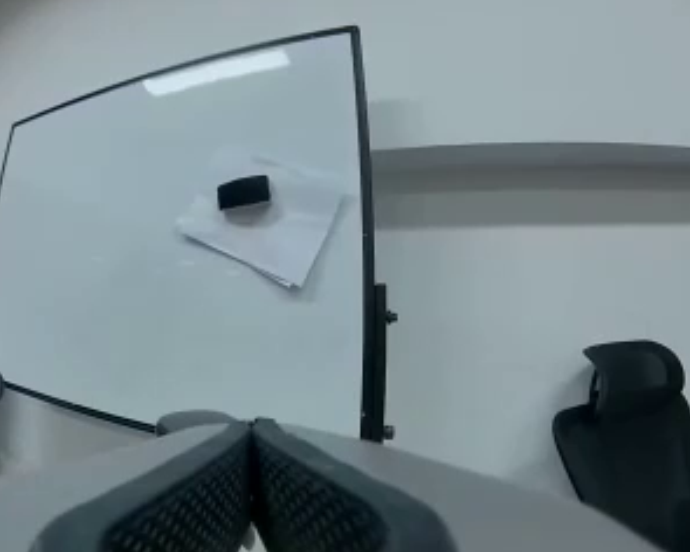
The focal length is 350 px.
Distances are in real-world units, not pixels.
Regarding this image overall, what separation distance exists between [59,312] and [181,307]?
380mm

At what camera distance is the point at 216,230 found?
66.7 cm

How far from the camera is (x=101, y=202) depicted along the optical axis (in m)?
0.715

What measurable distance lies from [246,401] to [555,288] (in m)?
0.773

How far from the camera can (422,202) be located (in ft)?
3.043

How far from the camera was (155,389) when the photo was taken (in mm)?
652

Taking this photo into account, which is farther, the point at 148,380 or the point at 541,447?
the point at 541,447

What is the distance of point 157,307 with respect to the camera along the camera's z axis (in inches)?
26.32

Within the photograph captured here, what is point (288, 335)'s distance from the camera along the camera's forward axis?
63.3 cm

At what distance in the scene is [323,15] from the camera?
2.853ft

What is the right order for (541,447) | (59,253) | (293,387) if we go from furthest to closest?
1. (541,447)
2. (59,253)
3. (293,387)

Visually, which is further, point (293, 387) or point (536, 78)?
point (536, 78)

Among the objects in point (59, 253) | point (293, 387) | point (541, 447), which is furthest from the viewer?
point (541, 447)

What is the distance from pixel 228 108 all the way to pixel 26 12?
1.876m

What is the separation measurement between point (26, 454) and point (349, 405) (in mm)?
1419

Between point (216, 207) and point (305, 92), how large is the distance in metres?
0.305

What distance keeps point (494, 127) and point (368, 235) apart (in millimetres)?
433

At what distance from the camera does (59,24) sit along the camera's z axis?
106.0 centimetres

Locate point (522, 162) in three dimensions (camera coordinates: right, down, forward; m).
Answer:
(0.459, -0.276, 0.863)

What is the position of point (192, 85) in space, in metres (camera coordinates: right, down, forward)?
(-0.347, -0.460, 0.718)

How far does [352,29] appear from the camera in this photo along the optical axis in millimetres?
683

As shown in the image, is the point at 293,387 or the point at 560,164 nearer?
the point at 293,387

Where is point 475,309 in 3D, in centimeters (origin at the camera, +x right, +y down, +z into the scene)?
(32.4, 8.4, 88.5)
